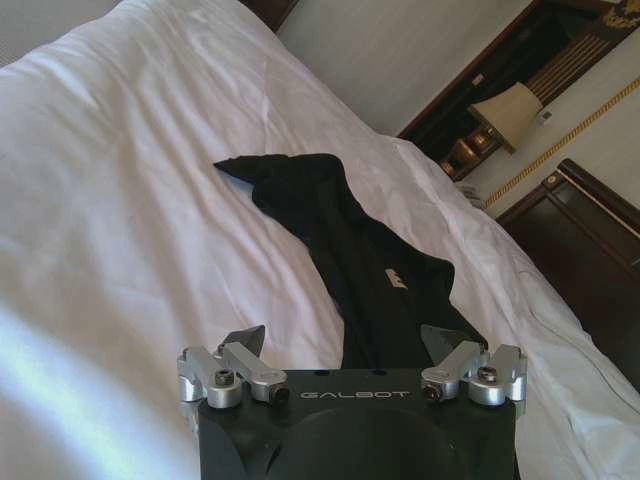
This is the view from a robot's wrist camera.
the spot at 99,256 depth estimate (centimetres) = 29
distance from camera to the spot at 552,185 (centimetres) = 226
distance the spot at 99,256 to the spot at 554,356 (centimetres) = 102
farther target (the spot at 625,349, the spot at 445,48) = spot at 445,48
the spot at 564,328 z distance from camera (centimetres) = 112
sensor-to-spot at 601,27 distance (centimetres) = 257
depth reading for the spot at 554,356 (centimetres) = 96
